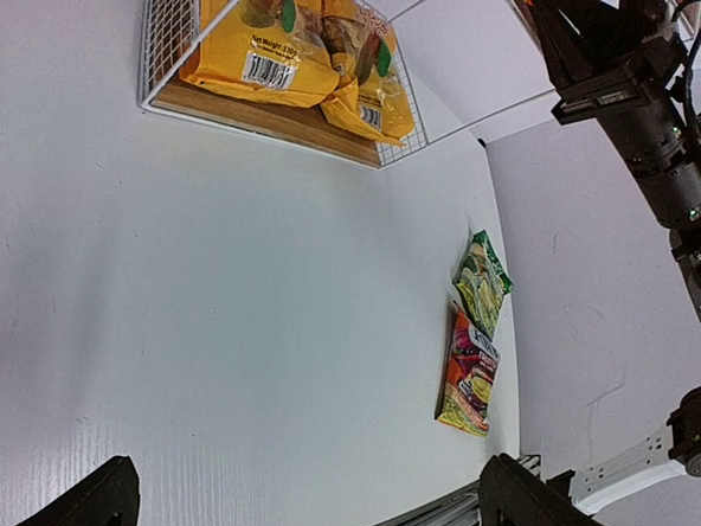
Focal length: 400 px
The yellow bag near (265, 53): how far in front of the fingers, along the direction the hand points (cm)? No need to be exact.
25 cm
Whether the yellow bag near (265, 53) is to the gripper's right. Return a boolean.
false
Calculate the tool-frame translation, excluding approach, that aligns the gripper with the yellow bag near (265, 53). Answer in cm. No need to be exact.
left: 3 cm; up: 12 cm
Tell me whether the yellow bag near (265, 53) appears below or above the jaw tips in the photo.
above
